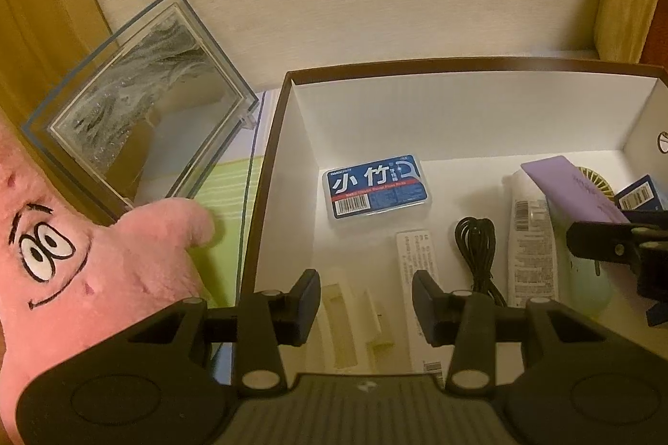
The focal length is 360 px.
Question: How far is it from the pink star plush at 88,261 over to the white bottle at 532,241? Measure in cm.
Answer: 30.9 centimetres

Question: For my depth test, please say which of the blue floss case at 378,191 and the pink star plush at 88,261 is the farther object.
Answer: The blue floss case

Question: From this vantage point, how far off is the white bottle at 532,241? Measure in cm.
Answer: 26.3 centimetres

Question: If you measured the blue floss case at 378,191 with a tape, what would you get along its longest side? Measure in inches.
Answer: 3.0 inches

